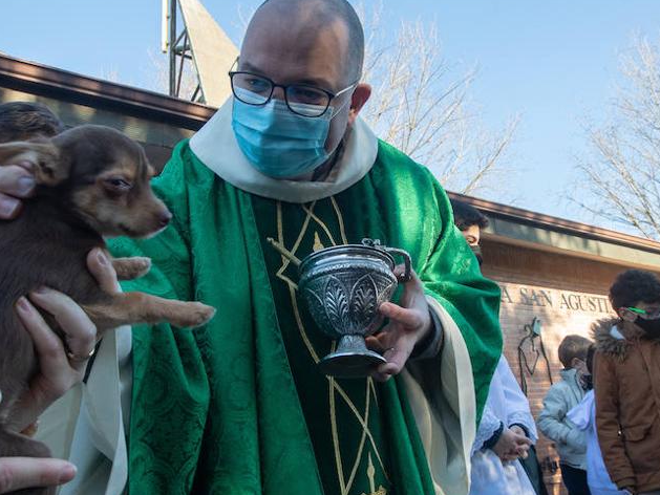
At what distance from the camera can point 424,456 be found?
244 cm

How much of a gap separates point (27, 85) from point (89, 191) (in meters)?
5.04

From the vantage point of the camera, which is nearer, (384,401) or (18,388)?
(18,388)

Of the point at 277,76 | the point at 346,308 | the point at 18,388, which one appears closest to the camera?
the point at 18,388

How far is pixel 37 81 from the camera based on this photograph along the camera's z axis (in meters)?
6.31

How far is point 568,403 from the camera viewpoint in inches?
288

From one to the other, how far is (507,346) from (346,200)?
9.35 m

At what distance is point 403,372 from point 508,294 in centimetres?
977

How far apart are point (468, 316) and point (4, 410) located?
156 cm

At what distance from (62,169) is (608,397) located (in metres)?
4.38

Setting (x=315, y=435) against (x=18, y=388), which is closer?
(x=18, y=388)

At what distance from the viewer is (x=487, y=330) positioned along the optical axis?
2567 mm

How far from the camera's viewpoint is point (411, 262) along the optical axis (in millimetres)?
2331

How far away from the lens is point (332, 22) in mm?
2505

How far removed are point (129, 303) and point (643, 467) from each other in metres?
4.07

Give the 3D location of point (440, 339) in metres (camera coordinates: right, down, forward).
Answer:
(0.34, 0.29, 2.33)

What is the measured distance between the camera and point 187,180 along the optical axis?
262cm

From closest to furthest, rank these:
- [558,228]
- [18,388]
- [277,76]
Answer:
[18,388] → [277,76] → [558,228]

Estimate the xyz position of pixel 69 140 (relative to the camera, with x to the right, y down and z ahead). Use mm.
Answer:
(-669, -277, 1918)

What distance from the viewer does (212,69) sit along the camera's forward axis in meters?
12.1

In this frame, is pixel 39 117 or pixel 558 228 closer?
pixel 39 117

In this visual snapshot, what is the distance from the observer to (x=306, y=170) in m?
2.61

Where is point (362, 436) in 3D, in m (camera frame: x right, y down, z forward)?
(0.10, 0.60, 2.36)
